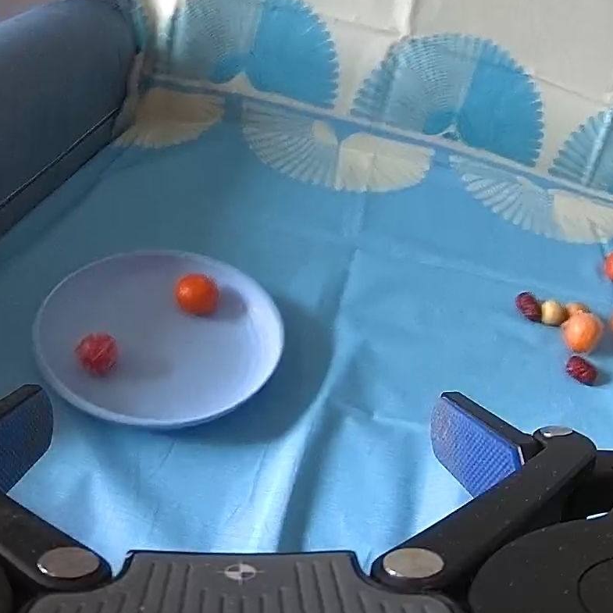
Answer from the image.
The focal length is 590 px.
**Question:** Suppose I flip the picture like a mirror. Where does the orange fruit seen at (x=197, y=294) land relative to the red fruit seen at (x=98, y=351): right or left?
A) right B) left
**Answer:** B

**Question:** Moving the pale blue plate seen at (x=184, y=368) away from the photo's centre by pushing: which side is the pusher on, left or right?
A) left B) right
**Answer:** B

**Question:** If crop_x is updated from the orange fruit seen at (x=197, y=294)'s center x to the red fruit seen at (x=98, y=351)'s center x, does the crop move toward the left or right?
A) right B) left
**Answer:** B

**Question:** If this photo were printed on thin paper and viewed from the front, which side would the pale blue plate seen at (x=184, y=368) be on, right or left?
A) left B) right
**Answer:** A

